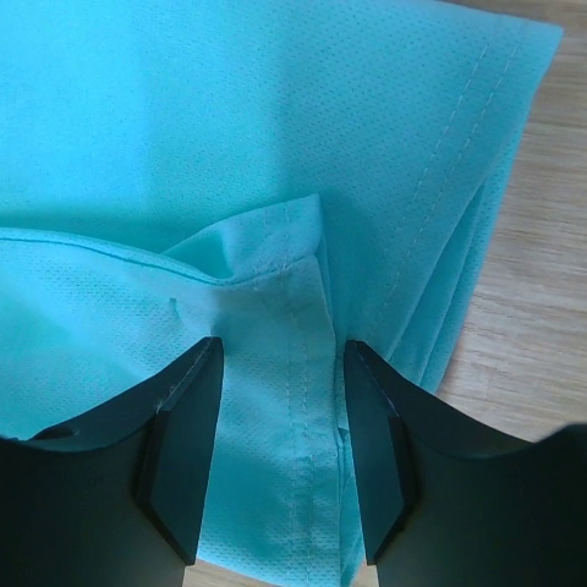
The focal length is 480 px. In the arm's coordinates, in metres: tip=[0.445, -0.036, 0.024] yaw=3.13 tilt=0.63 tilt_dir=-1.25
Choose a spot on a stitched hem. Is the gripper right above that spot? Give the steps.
Stitched hem: at (295, 306)
Spot straight below the gripper: (280, 350)
Offset right in the picture ≈ 0.005 m
Offset up in the picture ≈ 0.015 m
Picture right, in the arm's axes = (cos(yaw), sin(yaw)) = (cos(3.13), sin(3.13)) = (-1.000, 0.012)
Picture up, in the arm's axes = (-sin(yaw), cos(yaw)) = (-0.012, -1.000)
Move = offset right · picture right + offset up · picture up = 0.005 · (-1.000, 0.012) + 0.015 · (-0.012, -1.000) = (-0.005, -0.015) m
Goal = tip + move = (0.445, -0.036) + (-0.005, -0.015) = (0.440, -0.051) m
Distance to move = √((-0.005)² + (-0.015)²) = 0.016 m
Lined up (within 0.02 m)? 0.016 < 0.02, so yes
